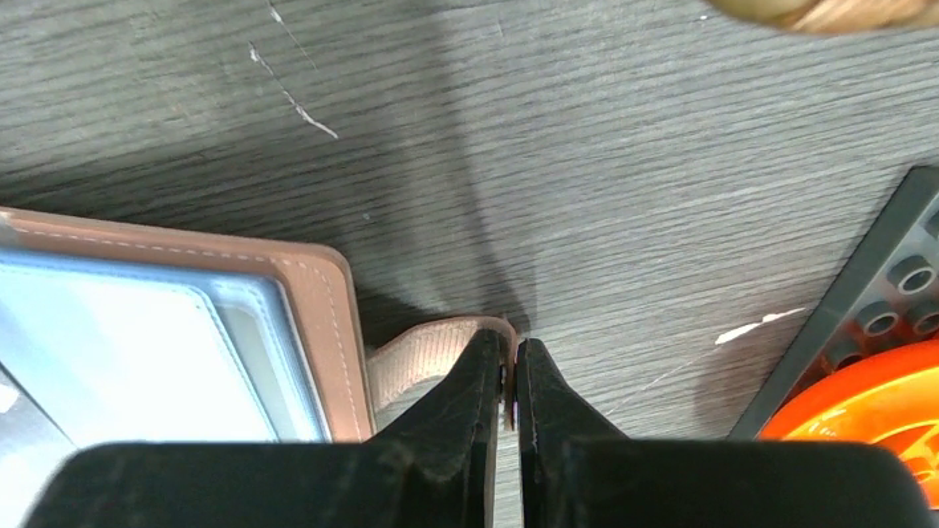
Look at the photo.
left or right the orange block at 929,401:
right
